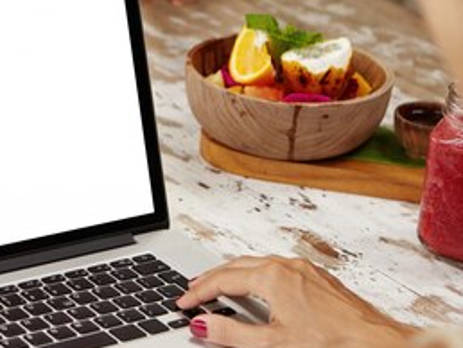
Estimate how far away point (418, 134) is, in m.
2.00
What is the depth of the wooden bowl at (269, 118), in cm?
197.2
